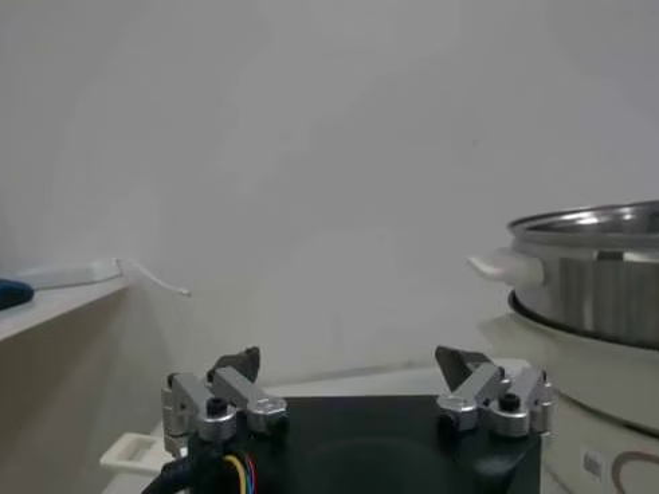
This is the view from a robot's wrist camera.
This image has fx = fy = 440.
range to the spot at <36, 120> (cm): 65.5
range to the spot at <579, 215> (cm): 47.6
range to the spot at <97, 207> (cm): 66.8
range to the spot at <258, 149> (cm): 65.3
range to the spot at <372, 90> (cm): 63.8
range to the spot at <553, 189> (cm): 64.9
